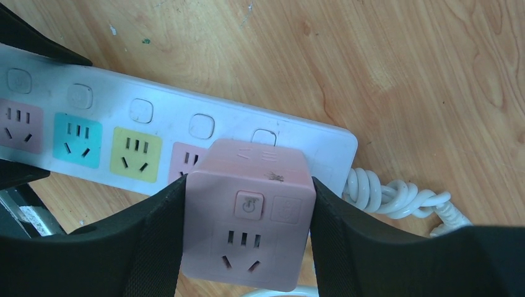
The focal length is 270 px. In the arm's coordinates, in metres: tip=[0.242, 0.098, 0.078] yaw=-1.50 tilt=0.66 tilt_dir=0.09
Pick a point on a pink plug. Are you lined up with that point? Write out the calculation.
Pink plug: pixel (250, 191)
Spot straight below the gripper: (249, 181)
Gap right in the image ≈ 0.002 m
Gap up in the image ≈ 0.006 m, after correcting for the viewing angle (in raw pixels, the point is below the landing spot)
Image right, in the arm's axes = (cos(yaw), sin(yaw)) = (cos(-1.50), sin(-1.50)) = (0.071, -0.997)
Image up, in the arm's axes = (-sin(yaw), cos(yaw)) = (0.997, 0.071)
Move = gap right × image right + gap up × image up = 0.002 × (0.071, -0.997) + 0.006 × (0.997, 0.071) = (0.006, -0.002) m
New position = tip + move = (0.242, 0.098) + (0.006, -0.002) = (0.248, 0.096) m
Distance to move = √(0.006² + (-0.002)²) = 0.006 m
Lined up (within 0.02 m)? 0.006 < 0.02, so yes
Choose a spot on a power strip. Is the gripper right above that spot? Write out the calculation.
Power strip: pixel (110, 128)
Spot straight below the gripper: (249, 181)
Gap right in the image ≈ -0.095 m
Gap up in the image ≈ 0.026 m
Image right, in the arm's axes = (cos(yaw), sin(yaw)) = (cos(-1.50), sin(-1.50)) = (0.071, -0.997)
Image up, in the arm's axes = (-sin(yaw), cos(yaw)) = (0.997, 0.071)
Move = gap right × image right + gap up × image up = -0.095 × (0.071, -0.997) + 0.026 × (0.997, 0.071) = (0.019, 0.097) m
New position = tip + move = (0.242, 0.098) + (0.019, 0.097) = (0.261, 0.195) m
Distance to move = √(0.019² + 0.097²) = 0.099 m
Lined up (within 0.02 m)? 0.099 ≥ 0.02, so no
